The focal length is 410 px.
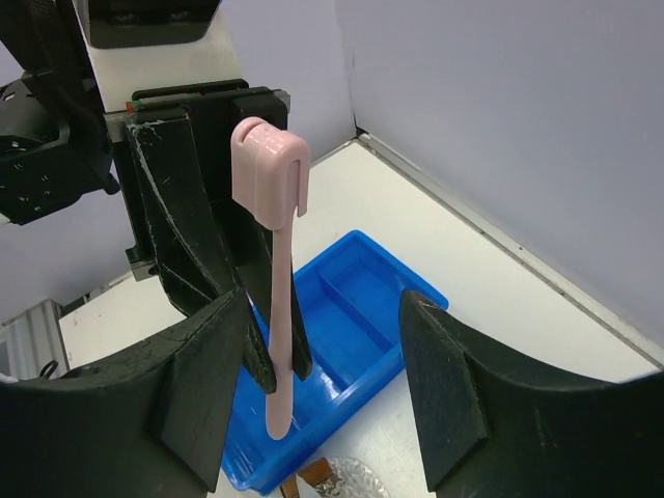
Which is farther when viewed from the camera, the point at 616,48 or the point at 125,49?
the point at 616,48

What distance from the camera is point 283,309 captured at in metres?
0.158

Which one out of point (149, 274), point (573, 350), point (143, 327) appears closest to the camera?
point (149, 274)

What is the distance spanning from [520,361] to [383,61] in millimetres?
762

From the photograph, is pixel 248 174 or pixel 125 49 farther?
pixel 125 49

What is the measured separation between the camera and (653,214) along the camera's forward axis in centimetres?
47.3

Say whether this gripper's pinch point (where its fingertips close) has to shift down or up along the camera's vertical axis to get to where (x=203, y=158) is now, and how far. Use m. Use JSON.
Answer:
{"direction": "up", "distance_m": 0.057}

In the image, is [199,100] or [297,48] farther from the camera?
[297,48]

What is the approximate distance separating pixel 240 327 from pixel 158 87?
0.103 meters

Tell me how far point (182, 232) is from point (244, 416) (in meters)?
0.494

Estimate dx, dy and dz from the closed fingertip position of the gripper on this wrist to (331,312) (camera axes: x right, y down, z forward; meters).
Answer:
(0.006, 0.087, 0.513)

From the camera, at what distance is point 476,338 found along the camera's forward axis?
0.314 ft

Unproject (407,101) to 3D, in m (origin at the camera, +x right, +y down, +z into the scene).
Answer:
(0.143, -0.271, 0.755)

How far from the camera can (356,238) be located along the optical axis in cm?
65.2

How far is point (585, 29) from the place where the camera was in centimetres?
42.2

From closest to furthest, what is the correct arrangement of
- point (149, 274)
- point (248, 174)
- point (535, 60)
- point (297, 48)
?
point (248, 174) < point (149, 274) < point (535, 60) < point (297, 48)

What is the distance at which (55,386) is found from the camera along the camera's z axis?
0.047 meters

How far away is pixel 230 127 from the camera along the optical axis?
174 mm

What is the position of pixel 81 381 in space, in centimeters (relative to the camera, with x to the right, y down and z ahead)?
(-3.9, 2.1, 6.4)

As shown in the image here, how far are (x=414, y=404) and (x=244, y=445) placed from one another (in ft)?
1.680

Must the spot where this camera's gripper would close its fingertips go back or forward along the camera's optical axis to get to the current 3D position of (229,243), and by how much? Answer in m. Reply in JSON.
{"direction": "forward", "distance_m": 0.057}

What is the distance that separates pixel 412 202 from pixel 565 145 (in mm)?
304

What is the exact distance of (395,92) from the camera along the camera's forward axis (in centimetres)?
77.1

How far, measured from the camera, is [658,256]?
1.635ft

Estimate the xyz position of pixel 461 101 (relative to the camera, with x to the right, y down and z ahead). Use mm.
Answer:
(205, -229, 636)

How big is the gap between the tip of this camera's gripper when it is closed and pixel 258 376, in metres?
0.051

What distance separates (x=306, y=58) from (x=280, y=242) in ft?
2.480
